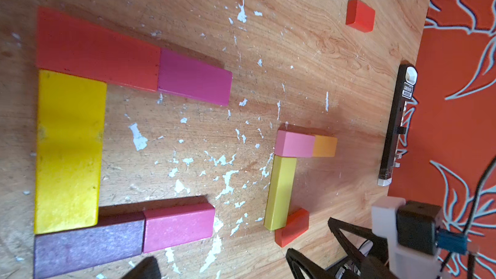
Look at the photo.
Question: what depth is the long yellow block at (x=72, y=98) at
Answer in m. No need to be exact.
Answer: 0.12 metres

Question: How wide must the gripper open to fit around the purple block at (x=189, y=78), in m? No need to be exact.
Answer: 0.03 metres

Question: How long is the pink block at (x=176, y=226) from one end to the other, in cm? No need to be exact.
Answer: 6 centimetres

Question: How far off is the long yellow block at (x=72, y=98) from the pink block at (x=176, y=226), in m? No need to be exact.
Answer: 0.11 metres

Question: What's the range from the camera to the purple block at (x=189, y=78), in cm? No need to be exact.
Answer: 16 centimetres

